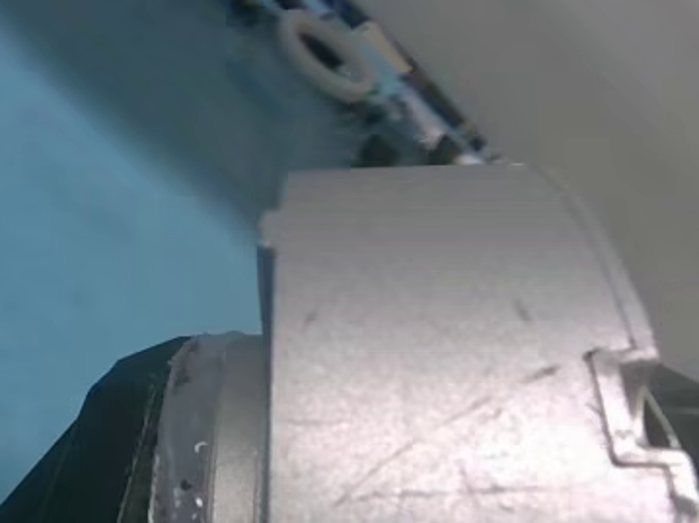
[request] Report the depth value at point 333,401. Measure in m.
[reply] Depth: 0.064 meters.
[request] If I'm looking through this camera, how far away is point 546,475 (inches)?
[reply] 2.5 inches from the camera.
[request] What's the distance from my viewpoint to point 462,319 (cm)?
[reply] Its depth is about 6.8 centimeters.
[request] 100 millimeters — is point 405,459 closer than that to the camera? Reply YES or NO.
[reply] YES
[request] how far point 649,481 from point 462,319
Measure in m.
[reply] It comes to 0.020 meters.
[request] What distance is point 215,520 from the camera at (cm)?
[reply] 6.4 centimeters.
